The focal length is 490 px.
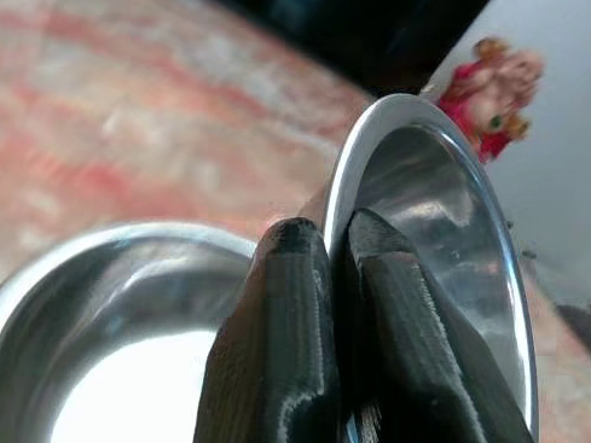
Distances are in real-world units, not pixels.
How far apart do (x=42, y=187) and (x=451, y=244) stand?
20.1 cm

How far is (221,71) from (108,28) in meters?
0.131

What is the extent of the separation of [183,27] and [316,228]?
575 mm

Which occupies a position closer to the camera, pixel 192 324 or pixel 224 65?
pixel 192 324

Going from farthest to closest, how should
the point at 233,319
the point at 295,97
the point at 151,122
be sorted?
the point at 295,97 → the point at 151,122 → the point at 233,319

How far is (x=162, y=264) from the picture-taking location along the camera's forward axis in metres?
0.204

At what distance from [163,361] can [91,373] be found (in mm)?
27

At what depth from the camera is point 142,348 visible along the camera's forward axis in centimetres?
19.2

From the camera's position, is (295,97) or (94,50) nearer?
(94,50)

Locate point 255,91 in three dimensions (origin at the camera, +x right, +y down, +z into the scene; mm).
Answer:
(-46, -149, 557)

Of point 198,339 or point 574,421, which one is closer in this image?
point 198,339

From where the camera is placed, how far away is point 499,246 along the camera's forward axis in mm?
184

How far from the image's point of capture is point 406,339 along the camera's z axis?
0.061 meters

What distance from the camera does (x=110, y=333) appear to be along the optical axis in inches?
7.41

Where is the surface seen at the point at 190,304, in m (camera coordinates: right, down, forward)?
(-0.045, 0.036, 0.210)

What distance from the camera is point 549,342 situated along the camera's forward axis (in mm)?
509

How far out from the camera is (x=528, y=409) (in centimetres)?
17.0

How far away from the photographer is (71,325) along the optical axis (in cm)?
17.8

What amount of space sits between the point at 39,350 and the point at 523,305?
6.82 inches

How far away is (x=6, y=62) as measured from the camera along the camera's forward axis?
0.317 m

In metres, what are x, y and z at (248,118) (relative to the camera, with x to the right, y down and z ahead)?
(-0.046, -0.100, 0.478)

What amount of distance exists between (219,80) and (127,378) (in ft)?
1.294

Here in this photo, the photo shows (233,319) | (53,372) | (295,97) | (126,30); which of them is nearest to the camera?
(233,319)
